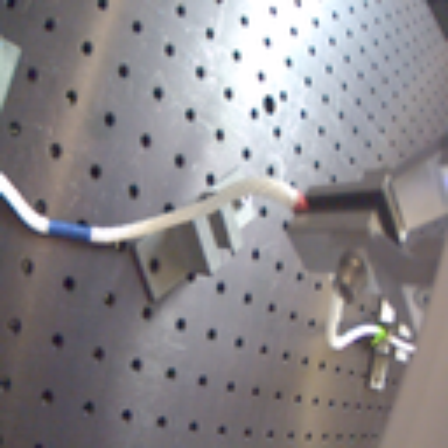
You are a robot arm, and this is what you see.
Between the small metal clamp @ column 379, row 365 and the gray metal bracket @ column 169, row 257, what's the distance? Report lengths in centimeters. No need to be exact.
26
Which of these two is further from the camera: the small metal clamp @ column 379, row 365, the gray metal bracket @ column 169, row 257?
small metal clamp
